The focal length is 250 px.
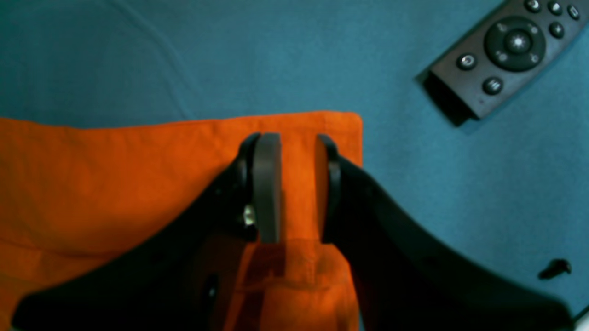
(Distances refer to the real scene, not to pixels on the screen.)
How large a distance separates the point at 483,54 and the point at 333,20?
9.1 cm

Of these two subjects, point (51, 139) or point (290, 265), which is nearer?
point (290, 265)

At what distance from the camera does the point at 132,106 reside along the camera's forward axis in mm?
189

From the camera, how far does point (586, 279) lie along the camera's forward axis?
13.5cm

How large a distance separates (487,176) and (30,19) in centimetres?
37.0

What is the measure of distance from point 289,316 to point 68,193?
0.186 m

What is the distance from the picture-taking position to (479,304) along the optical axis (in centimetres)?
4.4

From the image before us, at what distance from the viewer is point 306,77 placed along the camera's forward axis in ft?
0.551

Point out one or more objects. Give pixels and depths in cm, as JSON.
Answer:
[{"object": "dark remote control", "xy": [504, 51], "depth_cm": 13.7}]

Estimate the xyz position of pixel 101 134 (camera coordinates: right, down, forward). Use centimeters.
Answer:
(-14.4, -2.3, 18.7)

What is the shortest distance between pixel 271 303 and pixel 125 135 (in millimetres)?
154

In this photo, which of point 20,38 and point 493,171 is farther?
point 20,38

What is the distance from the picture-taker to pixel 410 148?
0.155 metres

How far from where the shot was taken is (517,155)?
0.474ft

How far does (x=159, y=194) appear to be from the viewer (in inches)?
7.01

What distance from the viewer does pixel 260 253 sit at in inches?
5.79

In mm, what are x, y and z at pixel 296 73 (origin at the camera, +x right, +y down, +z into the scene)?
(1, -62, 169)
